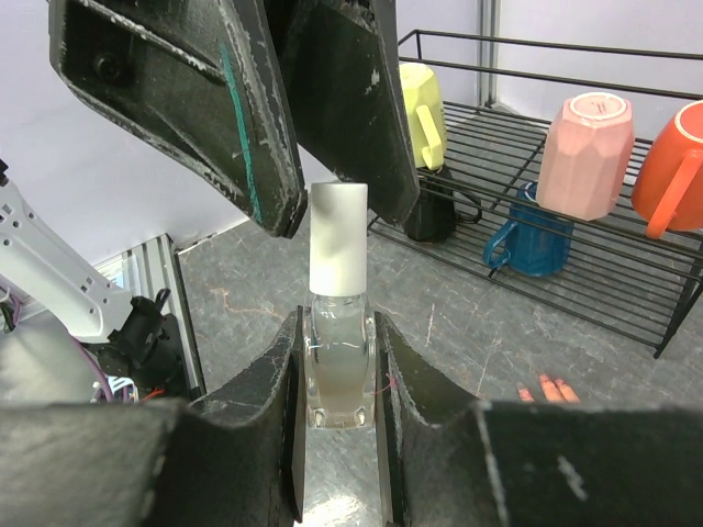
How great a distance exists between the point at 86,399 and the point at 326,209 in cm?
67.2

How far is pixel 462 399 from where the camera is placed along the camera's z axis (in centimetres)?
8.3

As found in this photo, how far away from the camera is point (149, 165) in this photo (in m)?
0.73

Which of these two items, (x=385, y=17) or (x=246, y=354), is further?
(x=246, y=354)

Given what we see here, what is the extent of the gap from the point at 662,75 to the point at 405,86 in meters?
0.36

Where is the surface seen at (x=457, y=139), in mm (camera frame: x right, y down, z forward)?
(208, -240, 825)

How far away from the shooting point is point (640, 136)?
636 mm

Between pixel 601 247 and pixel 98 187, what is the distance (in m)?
0.75

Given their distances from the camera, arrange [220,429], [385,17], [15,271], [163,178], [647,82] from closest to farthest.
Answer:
[220,429], [385,17], [15,271], [647,82], [163,178]

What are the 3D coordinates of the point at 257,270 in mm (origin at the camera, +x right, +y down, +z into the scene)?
(-153, 10, 714)

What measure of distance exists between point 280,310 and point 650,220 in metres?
0.48

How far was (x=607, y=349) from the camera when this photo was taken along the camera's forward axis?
0.50 meters

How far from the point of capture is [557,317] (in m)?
0.54

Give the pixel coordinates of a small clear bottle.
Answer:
(339, 379)

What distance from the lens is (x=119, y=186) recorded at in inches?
28.96

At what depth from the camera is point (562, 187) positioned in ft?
1.42

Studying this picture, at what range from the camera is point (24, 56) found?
1.861ft
